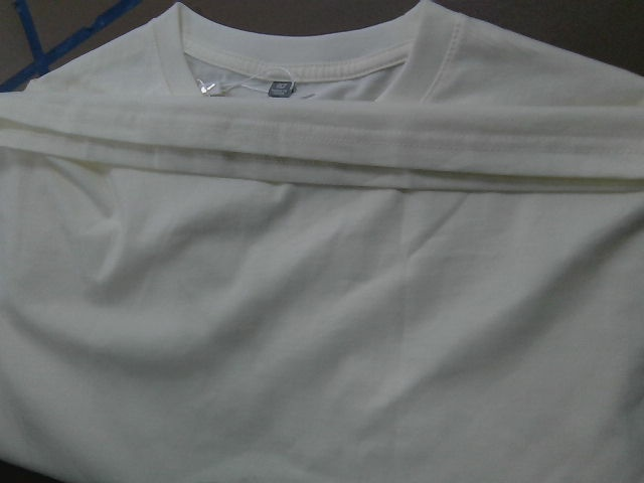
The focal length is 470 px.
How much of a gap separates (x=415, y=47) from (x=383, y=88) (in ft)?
0.09

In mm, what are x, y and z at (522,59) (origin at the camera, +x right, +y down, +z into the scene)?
(107, -97, 250)

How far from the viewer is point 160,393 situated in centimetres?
31.1

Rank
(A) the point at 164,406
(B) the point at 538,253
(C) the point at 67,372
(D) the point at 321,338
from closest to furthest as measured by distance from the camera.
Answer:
(B) the point at 538,253
(D) the point at 321,338
(A) the point at 164,406
(C) the point at 67,372

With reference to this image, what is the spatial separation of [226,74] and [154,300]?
0.16 m

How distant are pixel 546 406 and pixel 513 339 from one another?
1.47 inches

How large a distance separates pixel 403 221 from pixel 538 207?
2.84 inches

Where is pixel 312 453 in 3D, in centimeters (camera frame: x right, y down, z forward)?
(-0.7, 13.0, 28.4)

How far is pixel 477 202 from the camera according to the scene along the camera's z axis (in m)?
0.26

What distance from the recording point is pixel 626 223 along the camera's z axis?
23.5 cm

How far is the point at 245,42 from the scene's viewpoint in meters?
0.30

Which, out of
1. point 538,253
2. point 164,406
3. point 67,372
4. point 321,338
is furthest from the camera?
point 67,372

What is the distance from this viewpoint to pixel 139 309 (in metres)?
0.32

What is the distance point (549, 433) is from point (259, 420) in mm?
168

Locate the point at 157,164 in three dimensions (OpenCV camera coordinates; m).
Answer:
(-0.112, -0.051, 0.314)

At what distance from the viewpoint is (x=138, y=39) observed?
0.32 meters

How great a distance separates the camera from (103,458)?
0.32 m

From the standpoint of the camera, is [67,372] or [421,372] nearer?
[421,372]

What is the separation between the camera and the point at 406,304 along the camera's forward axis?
0.27 m

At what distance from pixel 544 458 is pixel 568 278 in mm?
95

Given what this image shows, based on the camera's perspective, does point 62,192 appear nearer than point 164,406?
No

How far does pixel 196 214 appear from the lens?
30.7 centimetres

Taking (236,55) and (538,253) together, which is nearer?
(538,253)
